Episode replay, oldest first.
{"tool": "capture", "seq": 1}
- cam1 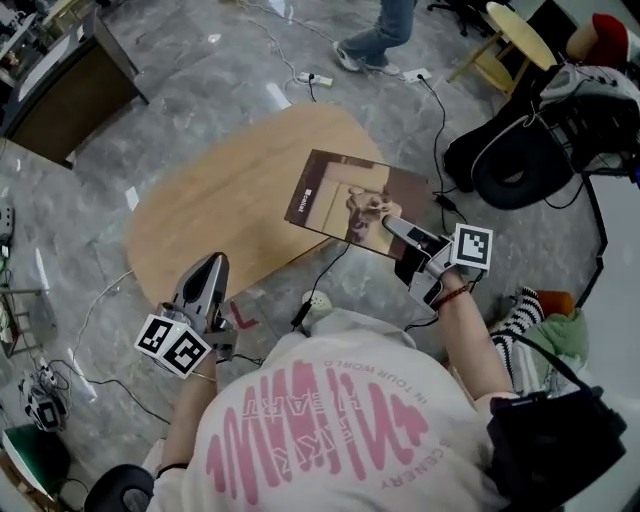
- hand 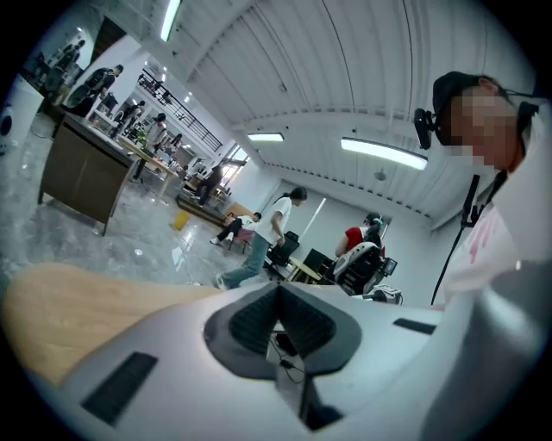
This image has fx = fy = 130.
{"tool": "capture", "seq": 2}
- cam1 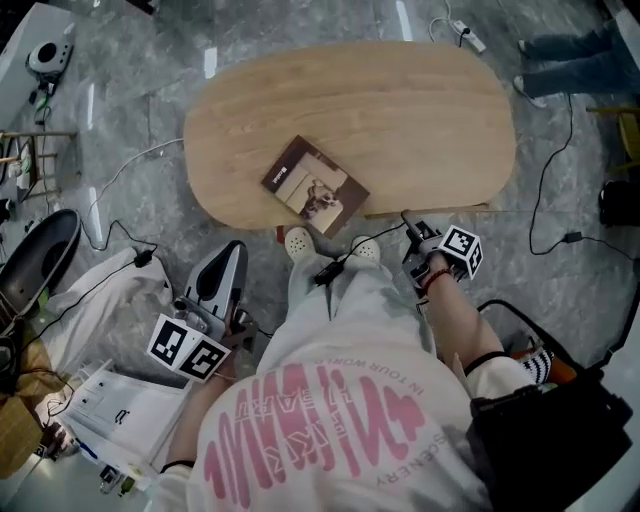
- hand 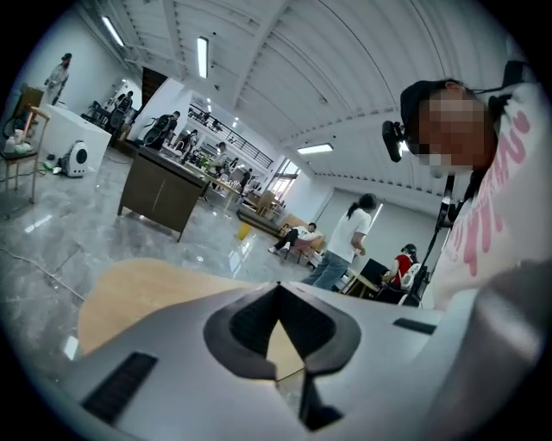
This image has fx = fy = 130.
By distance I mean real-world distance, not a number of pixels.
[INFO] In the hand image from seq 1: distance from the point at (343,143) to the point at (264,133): 6.3 ft
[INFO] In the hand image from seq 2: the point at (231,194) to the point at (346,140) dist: 9.1 ft
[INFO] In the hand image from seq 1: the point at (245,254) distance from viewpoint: 9.5 ft
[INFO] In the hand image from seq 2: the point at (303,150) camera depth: 10.4 ft
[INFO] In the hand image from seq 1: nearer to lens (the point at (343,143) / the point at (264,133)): the point at (343,143)
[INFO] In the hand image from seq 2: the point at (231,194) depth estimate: 9.2 ft
